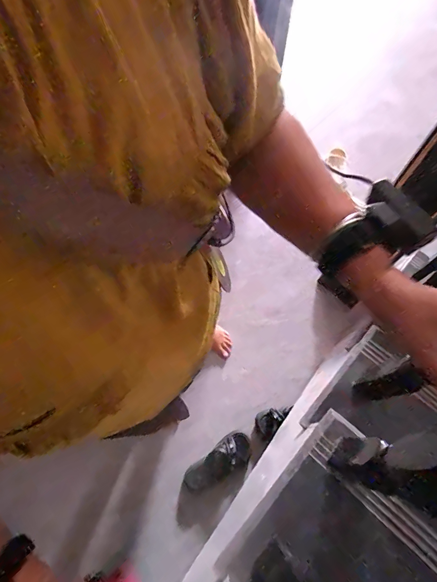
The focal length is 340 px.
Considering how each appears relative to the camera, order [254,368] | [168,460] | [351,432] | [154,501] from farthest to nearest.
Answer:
[254,368]
[168,460]
[154,501]
[351,432]

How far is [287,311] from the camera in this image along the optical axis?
1160 mm

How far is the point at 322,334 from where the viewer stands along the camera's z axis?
1.075 meters

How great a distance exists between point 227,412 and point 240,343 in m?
0.236

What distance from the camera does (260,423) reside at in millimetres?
1063

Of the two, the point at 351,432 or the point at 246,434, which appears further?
the point at 246,434

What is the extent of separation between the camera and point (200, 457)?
1042 millimetres

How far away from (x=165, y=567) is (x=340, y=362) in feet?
2.305

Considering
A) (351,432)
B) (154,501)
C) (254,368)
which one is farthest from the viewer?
(254,368)

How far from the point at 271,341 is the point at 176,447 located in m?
0.455

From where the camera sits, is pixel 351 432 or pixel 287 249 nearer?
pixel 351 432

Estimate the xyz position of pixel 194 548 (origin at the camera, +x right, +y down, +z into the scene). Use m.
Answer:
(-0.061, 0.667, 0.879)

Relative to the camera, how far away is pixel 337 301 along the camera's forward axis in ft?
3.489

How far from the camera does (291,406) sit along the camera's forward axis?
3.471ft

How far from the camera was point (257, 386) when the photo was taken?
1.124 meters

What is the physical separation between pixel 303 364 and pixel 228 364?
255mm

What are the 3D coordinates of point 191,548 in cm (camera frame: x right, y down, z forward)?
(-7.0, 66.5, 88.0)

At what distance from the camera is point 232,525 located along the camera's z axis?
0.915m

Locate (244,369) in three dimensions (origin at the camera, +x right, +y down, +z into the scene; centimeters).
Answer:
(9.0, 26.6, 115.8)

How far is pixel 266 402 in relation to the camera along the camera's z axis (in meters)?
1.091

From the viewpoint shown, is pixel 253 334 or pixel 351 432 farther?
pixel 253 334

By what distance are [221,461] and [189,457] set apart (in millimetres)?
99

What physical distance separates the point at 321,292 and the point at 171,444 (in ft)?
2.227
